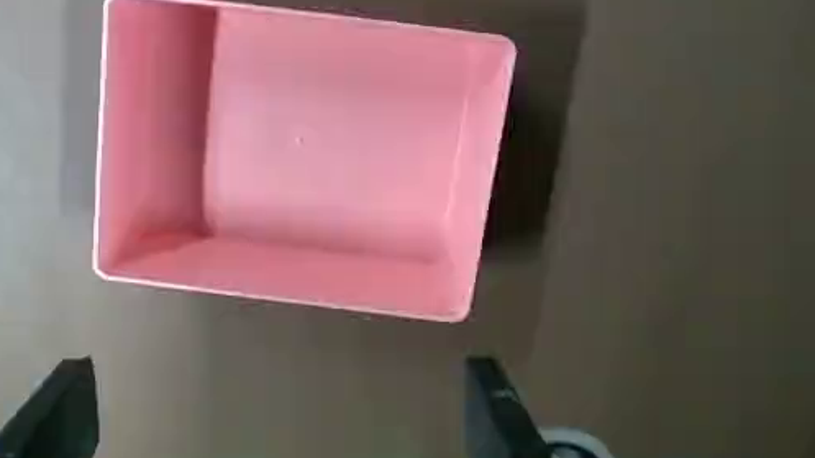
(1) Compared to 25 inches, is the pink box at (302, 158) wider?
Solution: no
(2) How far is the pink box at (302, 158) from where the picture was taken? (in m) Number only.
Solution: 0.611
